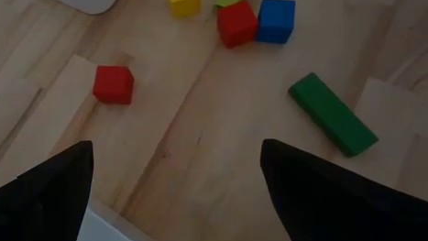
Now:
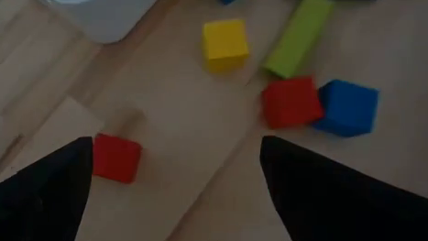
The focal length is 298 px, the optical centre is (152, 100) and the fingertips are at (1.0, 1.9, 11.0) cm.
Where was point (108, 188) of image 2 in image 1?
[112, 113]
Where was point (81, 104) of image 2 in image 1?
[84, 58]
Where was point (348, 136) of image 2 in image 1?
[283, 40]
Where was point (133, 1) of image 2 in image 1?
out of view
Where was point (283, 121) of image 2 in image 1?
[233, 36]
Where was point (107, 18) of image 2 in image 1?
out of view
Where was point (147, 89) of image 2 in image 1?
[132, 39]
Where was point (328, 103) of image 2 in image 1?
[261, 15]
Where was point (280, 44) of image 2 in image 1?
out of view
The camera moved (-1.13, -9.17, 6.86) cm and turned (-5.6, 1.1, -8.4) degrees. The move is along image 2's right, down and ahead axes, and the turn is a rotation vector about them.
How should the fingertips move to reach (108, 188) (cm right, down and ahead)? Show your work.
Match in image 1: (112, 113)
Lens distortion: small
With the camera's turn undone = (112, 113) rotated by (5.6, -1.1, 8.4) degrees = (107, 78)
Disparity in y = 78 - 188 = -110 px
Pixels from centre = 78 - 100 = -22 px
Depth = (focal length * move down - pixels from centre * move ahead) / disparity = (298 * (-9.17) - (-22) * 6.86) / (-110) = (-2732.66 - (-150.92)) / (-110) = -2581.74 / (-110) = 23.5 cm
Right of the camera = (x - centre x) * depth / focal length = (108 - 152) * 23.5 / 298 = -3.5 cm
Down from the camera = (y - centre y) * depth / focal length = (188 - 100) * 23.5 / 298 = 6.9 cm
From the fingertips = (right, down, depth) - fingertips = (-3.5, 6.9, 23.5) - (1.0, 1.9, 11.0) = (-4.5, 5.0, 12.5) cm
If I closed now, would that point be between the fingertips? no
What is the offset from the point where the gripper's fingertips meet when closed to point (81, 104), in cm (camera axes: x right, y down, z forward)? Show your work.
Match in image 1: (84, 58)
Lens distortion: small
With the camera's turn undone = (84, 58) rotated by (5.6, -1.1, 8.4) degrees = (86, 17)
Disparity in y = 17 - 104 = -87 px
Pixels from centre = 17 - 100 = -83 px
Depth = (focal length * move down - pixels from centre * move ahead) / disparity = (298 * (-9.17) - (-83) * 6.86) / (-87) = (-2732.66 - (-569.38)) / (-87) = -2163.28 / (-87) = 24.9 cm
Right of the camera = (x - centre x) * depth / focal length = (81 - 152) * 24.9 / 298 = -5.9 cm
Down from the camera = (y - centre y) * depth / focal length = (104 - 100) * 24.9 / 298 = 0.3 cm
From the fingertips = (right, down, depth) - fingertips = (-5.9, 0.3, 24.9) - (1.0, 1.9, 11.0) = (-6.9, -1.6, 13.9) cm
If I closed now, would that point be between the fingertips? no
